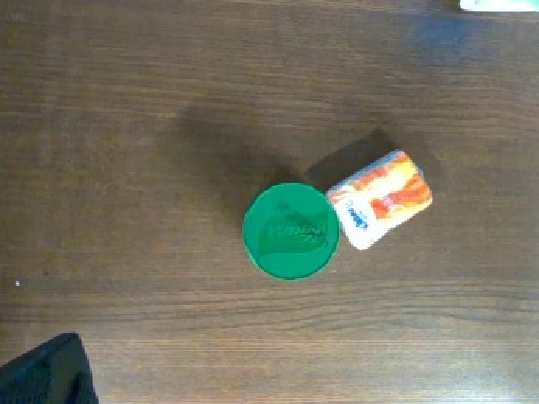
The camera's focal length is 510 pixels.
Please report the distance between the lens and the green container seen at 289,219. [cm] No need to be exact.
34 cm.

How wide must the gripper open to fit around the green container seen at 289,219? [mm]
63 mm.

